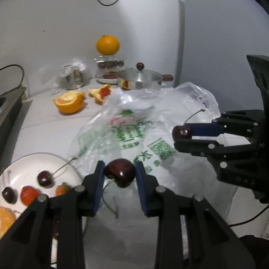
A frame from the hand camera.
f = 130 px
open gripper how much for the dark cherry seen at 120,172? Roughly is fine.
3cm
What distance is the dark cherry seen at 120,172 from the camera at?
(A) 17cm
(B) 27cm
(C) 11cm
(C) 11cm
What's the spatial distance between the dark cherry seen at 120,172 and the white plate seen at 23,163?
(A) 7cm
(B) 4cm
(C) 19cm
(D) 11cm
(C) 19cm
